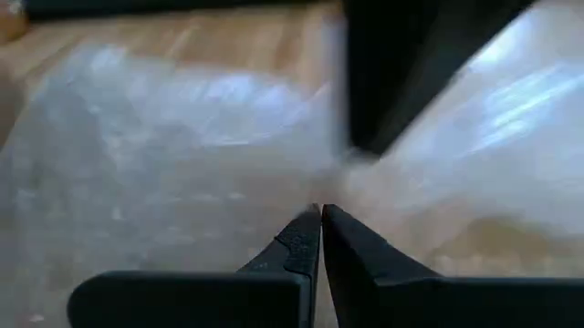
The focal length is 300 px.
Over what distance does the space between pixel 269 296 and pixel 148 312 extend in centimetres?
1.5

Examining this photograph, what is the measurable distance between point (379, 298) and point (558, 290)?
0.03m

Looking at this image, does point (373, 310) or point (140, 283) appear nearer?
point (140, 283)

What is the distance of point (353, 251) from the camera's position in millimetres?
70

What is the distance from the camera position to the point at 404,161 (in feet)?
0.52

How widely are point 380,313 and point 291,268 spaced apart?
1.9 cm

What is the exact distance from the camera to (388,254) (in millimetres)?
68

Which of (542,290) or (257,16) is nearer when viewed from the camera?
(542,290)

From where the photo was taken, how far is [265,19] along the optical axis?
29.0 centimetres

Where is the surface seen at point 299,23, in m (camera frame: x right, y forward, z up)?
(0.005, 0.281, 0.137)

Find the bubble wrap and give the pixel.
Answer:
[320,196]

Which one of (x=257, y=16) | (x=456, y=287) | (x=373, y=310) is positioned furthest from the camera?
(x=257, y=16)

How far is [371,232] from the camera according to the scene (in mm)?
80

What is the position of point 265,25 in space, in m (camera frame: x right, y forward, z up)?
(-0.028, 0.281, 0.135)

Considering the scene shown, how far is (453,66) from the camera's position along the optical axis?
0.283 feet

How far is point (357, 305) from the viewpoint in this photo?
6.6 centimetres

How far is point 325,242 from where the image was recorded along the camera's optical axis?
9.5cm
